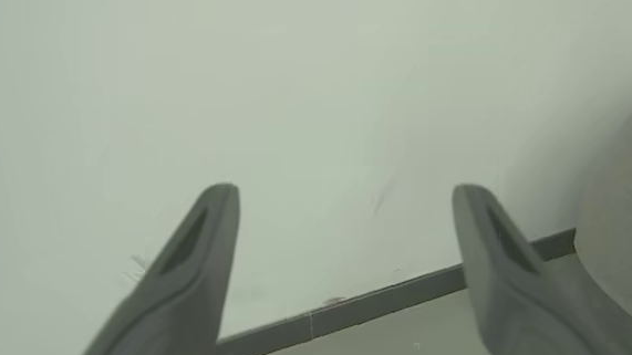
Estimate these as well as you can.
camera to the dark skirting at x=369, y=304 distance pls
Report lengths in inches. 26.7 in
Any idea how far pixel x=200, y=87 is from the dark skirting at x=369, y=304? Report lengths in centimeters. 35.4 cm
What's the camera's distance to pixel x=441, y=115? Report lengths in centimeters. 56.1 cm
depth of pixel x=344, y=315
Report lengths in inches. 26.5 in
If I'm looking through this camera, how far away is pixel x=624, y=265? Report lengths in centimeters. 52.3 cm
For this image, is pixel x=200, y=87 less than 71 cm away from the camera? yes
